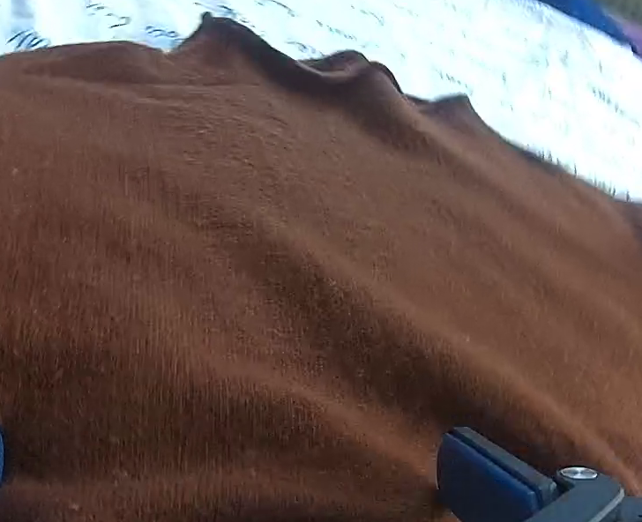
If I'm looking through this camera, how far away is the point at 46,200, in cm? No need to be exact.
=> It's about 19 cm away.
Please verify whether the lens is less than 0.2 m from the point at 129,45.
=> no
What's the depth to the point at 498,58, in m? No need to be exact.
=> It's about 0.52 m away.
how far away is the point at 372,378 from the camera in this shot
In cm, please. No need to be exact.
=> Close to 18 cm.
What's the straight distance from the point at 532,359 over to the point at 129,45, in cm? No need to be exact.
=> Roughly 21 cm.
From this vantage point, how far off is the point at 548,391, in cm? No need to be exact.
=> Around 20 cm.
